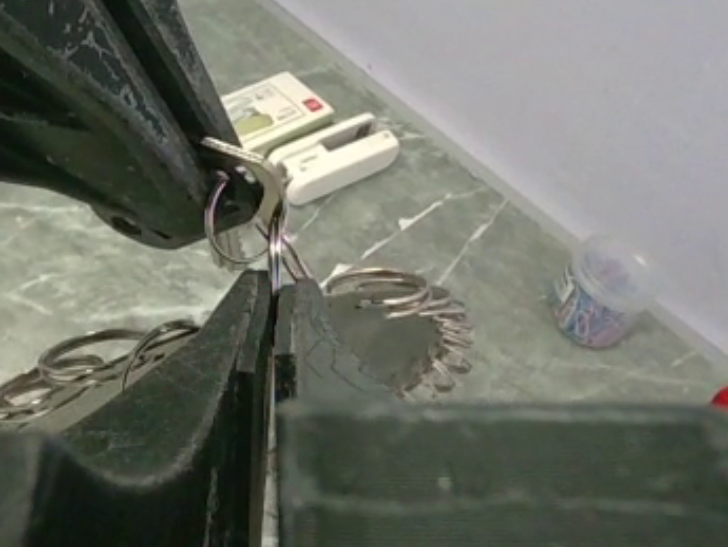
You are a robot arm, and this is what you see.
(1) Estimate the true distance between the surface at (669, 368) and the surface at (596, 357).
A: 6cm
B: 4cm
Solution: A: 6cm
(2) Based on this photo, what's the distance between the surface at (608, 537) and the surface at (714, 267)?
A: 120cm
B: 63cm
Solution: B: 63cm
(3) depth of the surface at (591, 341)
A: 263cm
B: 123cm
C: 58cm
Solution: C: 58cm
